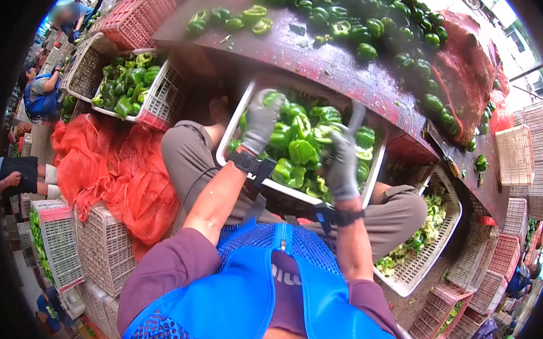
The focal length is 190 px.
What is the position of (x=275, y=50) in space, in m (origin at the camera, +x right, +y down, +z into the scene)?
(0.008, -0.392, 0.523)

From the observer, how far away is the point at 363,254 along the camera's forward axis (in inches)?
12.65

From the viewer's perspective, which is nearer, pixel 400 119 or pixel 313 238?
pixel 313 238

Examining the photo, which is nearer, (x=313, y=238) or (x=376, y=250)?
(x=313, y=238)

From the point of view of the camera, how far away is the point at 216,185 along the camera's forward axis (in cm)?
36.3

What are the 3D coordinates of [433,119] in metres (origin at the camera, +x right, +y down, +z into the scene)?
(0.613, -0.203, 0.487)

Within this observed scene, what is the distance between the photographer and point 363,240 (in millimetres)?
331

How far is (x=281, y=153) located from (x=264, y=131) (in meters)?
0.249

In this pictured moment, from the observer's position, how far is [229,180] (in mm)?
372

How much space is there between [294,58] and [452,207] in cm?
97.1

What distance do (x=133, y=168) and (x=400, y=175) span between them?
136.8cm

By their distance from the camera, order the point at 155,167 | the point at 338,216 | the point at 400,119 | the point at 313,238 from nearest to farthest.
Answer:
the point at 313,238 → the point at 338,216 → the point at 400,119 → the point at 155,167

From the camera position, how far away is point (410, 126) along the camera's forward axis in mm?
488

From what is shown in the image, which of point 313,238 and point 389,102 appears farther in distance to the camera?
point 389,102

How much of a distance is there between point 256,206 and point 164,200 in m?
0.590

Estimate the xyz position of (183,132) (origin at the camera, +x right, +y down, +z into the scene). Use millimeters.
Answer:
(-244, -105, 470)

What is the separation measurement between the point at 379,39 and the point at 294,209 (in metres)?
0.807

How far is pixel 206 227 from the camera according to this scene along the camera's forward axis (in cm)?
33.3

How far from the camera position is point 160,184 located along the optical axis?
79.2cm

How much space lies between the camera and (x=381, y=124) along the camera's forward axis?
0.542m

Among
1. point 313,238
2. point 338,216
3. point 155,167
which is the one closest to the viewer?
point 313,238

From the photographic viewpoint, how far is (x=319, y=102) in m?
0.589

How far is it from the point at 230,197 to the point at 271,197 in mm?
466
